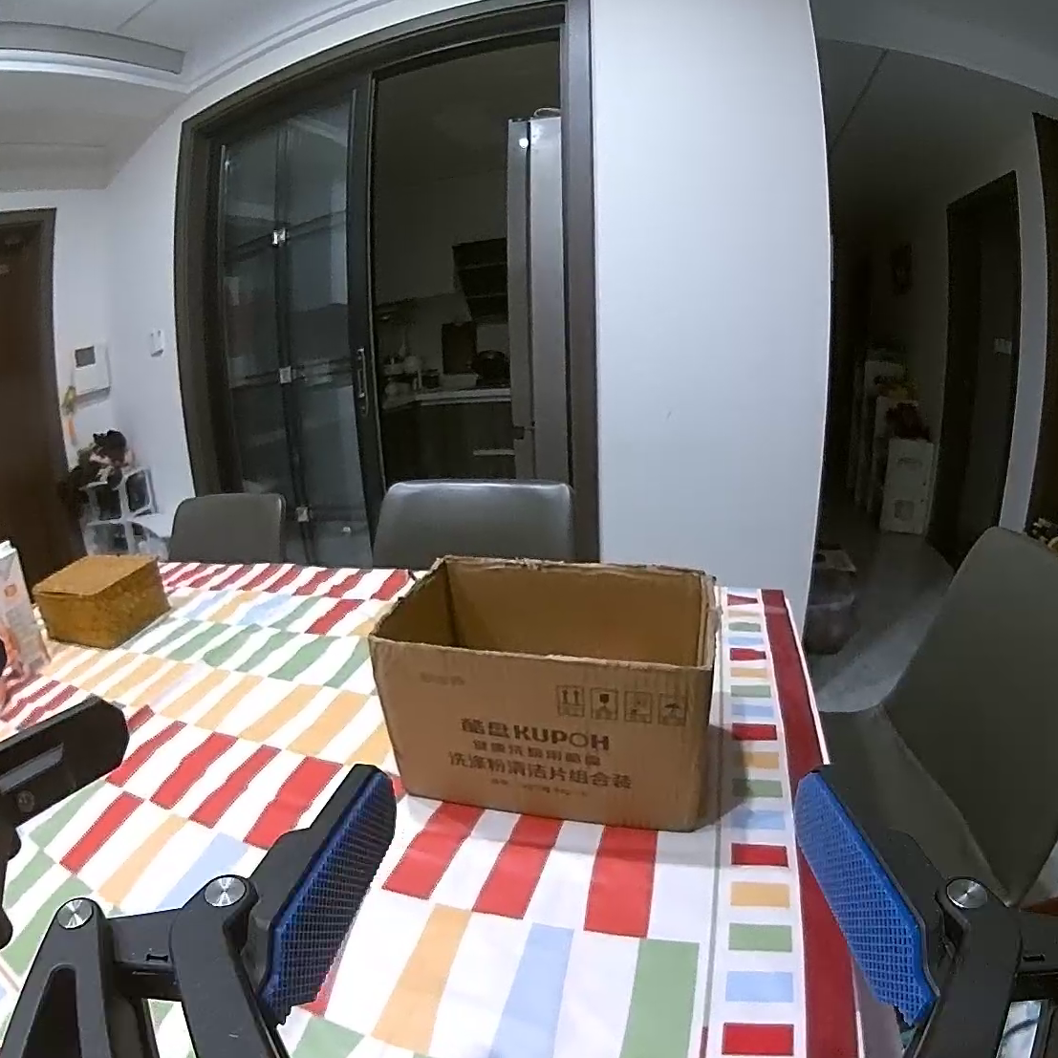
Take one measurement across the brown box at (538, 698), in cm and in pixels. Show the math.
Actual size ≈ 20.4 cm
Edge pixels: (531, 813), (548, 563)
Size in pixels = sqrt((548 - 531)^2 + (813 - 563)^2) = 251 px
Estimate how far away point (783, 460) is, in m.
1.45
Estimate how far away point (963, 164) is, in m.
2.02
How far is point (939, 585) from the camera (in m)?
2.62
